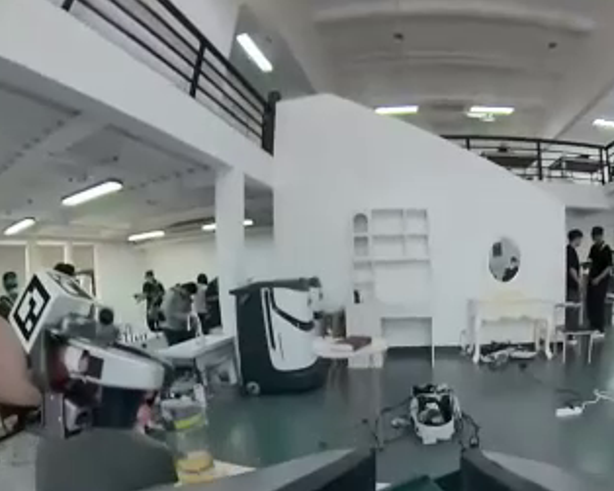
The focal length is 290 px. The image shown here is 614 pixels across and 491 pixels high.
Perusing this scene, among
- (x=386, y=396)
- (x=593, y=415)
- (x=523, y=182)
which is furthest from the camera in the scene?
(x=523, y=182)

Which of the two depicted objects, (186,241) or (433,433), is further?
(186,241)

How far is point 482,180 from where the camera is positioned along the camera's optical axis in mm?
3202

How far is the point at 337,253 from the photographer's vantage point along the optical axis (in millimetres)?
3766

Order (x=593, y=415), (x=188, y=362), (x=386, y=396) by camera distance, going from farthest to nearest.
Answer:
(x=188, y=362) → (x=386, y=396) → (x=593, y=415)

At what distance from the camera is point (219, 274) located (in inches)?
131.15

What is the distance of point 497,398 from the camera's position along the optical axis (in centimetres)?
179.7

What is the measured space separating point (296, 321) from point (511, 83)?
7.249 metres

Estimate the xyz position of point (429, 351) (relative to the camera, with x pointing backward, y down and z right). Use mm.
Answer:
(-3307, 1316, 1477)

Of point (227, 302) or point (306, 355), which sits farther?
point (227, 302)

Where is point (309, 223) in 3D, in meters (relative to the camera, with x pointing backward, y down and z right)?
(-3.955, -0.276, 0.033)

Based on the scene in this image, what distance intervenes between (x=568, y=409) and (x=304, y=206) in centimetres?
366.0

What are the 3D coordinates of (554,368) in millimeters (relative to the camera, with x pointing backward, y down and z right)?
(-2104, 1219, 2463)

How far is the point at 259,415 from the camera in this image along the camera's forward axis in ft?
7.152

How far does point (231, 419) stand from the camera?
2158 mm

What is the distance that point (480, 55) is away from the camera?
5250 millimetres

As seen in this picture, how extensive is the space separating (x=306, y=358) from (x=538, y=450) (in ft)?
6.709

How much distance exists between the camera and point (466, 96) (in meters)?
6.592

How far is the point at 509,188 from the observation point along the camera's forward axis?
10.105ft

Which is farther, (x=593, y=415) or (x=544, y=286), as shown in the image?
(x=544, y=286)

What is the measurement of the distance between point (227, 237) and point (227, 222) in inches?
6.54

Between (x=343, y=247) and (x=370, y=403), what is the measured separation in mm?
2033

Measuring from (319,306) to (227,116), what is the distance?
8.715ft
